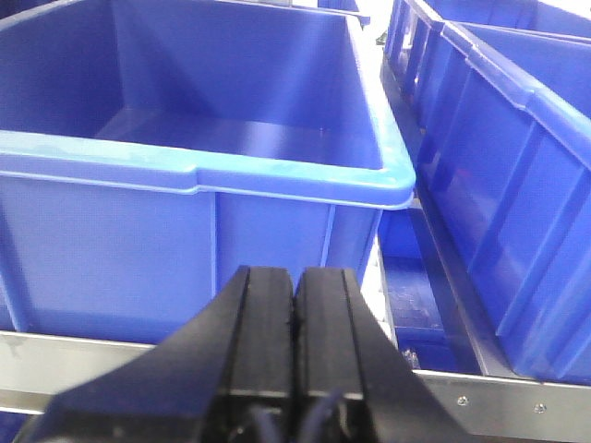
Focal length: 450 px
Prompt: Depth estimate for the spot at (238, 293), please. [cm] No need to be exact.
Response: The depth is 10 cm.

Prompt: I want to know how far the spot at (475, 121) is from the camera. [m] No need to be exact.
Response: 0.43 m.

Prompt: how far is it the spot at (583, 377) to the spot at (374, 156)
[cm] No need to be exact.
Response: Around 21 cm, point to point.

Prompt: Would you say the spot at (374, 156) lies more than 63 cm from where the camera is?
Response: no

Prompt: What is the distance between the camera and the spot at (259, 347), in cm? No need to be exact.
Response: Around 8 cm.

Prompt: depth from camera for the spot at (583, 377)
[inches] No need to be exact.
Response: Somewhere near 12 in.

